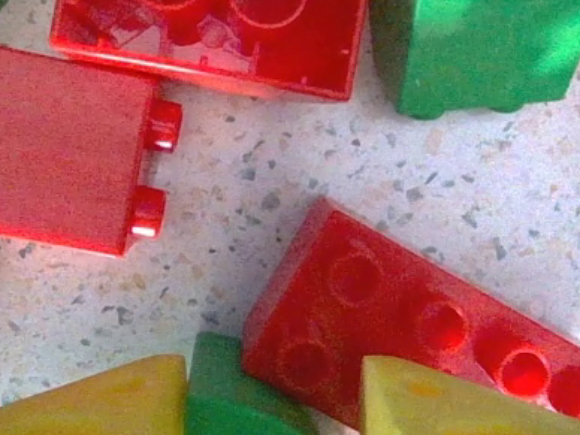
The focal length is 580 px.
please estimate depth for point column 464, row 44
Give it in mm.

94 mm

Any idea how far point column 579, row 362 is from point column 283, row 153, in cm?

6.5 cm

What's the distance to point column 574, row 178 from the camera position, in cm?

12.2 cm

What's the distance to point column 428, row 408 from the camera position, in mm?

74 mm

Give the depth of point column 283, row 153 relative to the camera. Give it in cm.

11.5 cm

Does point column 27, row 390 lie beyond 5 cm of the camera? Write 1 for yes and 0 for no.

1

